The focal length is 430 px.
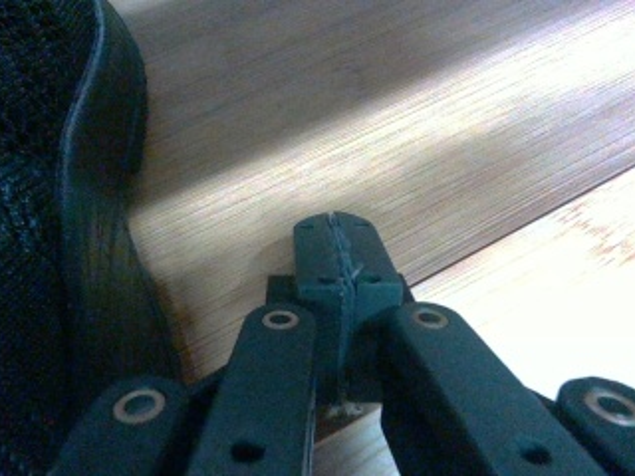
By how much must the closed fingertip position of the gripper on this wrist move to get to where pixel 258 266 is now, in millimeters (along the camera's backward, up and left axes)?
(-3, -1, 19)

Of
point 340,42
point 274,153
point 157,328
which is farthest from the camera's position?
point 340,42

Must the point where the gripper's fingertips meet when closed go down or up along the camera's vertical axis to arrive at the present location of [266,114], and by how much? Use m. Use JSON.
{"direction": "up", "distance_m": 0.047}

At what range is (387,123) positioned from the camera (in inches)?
5.36

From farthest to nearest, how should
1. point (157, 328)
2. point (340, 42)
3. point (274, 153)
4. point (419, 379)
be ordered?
point (340, 42), point (274, 153), point (157, 328), point (419, 379)

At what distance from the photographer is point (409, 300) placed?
8.4 centimetres

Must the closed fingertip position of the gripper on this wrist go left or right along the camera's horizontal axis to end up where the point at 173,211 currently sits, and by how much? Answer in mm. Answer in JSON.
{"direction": "left", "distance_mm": 45}

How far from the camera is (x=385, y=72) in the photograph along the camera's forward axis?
146mm

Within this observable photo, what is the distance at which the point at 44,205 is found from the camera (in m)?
0.084

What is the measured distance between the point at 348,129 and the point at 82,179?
7.8 cm

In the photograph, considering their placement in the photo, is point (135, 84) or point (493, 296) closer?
point (493, 296)

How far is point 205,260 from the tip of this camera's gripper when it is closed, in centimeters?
3.4

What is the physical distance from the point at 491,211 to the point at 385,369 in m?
0.065

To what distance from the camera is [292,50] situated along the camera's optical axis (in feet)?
0.502

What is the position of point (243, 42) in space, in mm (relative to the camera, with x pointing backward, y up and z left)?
(-156, 72, 28)

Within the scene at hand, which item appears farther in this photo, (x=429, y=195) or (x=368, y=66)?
(x=368, y=66)

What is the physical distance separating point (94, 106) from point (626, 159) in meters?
0.146

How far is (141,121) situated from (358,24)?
8.5cm

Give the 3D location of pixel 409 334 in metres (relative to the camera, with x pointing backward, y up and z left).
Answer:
(-0.068, -0.015, -0.014)

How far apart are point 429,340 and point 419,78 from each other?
10.5 cm

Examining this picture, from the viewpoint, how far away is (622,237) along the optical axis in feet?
0.385

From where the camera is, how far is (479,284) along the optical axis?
112 millimetres

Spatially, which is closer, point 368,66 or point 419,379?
point 419,379

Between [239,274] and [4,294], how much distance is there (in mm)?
55

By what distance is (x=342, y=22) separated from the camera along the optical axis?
0.520ft

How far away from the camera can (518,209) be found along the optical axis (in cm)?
12.1

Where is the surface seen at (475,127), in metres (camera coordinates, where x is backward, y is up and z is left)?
(-0.134, 0.034, -0.048)
